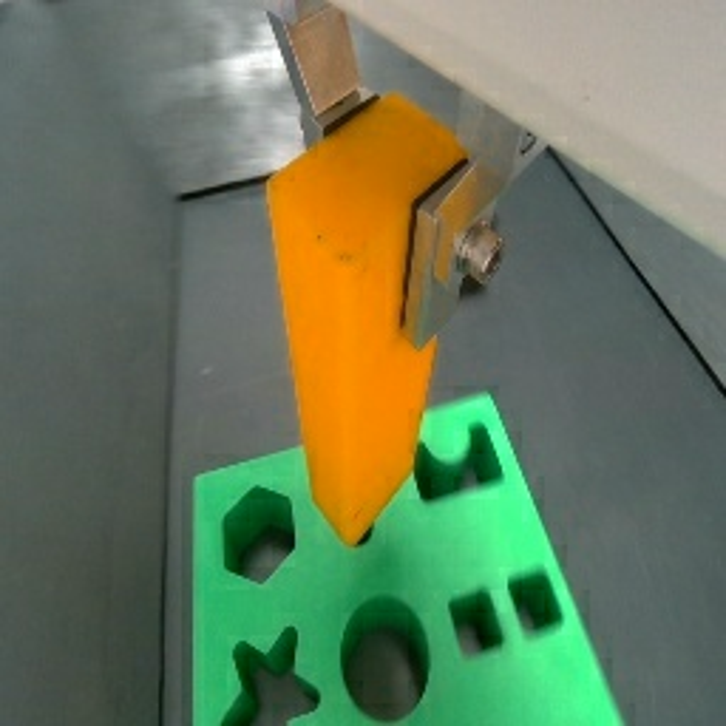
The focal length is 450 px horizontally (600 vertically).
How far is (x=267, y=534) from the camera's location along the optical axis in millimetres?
347

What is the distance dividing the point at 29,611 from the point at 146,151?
1.449 ft

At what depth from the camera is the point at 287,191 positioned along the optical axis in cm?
12.3

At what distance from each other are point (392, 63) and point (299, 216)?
0.549 metres

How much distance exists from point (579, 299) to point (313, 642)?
14.71 inches

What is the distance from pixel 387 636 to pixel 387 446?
163 mm

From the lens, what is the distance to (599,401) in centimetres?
40.2

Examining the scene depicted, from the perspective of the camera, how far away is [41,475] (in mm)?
296

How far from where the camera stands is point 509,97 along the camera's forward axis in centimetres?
7.5

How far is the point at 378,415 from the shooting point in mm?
173

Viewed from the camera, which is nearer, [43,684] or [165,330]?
[43,684]

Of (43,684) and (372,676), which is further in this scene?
(372,676)

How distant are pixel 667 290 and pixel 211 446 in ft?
1.522

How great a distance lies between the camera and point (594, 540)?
1.116 feet

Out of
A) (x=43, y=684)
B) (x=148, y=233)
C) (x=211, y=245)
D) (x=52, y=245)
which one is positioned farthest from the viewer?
(x=211, y=245)

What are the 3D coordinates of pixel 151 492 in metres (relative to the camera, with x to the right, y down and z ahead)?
(-0.164, 0.076, 0.356)

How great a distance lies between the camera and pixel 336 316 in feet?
0.430

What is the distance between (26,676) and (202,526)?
0.108 m

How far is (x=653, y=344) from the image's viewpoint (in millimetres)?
432

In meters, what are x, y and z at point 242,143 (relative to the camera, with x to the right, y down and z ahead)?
(-0.147, -0.219, 0.579)

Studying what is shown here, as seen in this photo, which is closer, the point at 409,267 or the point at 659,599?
the point at 409,267

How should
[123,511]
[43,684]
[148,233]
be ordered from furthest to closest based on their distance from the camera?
1. [148,233]
2. [123,511]
3. [43,684]

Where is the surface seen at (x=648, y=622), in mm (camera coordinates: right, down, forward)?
(207, 136, 310)
